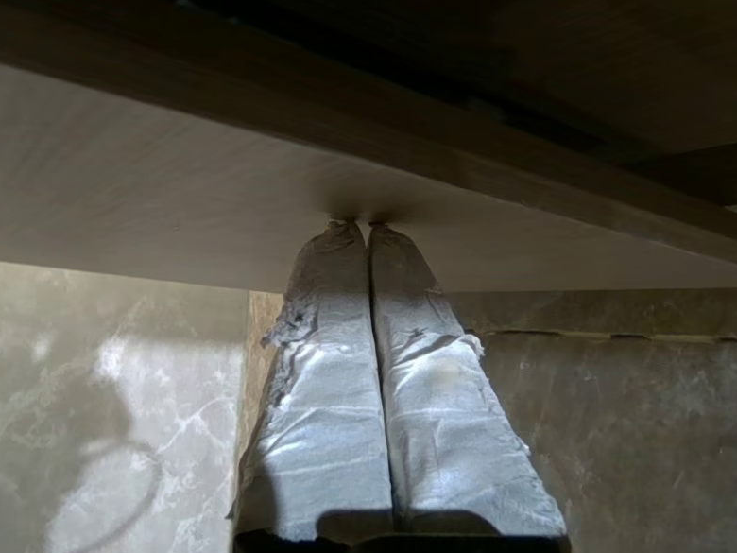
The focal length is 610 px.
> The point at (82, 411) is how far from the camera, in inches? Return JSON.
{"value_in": 18.2}
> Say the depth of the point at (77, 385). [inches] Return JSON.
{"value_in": 18.1}
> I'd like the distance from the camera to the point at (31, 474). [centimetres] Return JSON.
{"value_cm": 43.6}
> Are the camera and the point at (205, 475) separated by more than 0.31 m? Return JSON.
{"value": true}
